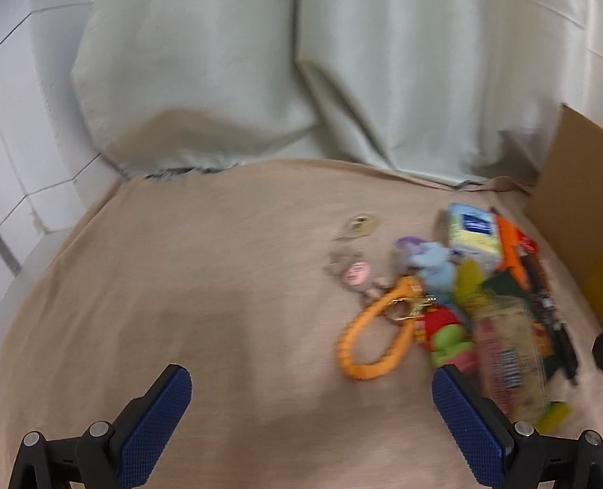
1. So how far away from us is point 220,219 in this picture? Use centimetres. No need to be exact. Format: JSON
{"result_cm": 29}
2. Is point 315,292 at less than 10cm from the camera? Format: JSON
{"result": false}
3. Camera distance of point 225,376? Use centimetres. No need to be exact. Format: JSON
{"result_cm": 17}
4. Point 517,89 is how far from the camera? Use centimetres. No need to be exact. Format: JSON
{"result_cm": 26}
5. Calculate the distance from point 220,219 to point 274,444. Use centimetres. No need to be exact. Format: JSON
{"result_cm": 22}
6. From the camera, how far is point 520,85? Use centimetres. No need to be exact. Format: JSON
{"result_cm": 25}
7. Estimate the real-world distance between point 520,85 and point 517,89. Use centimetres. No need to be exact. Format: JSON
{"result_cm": 1}
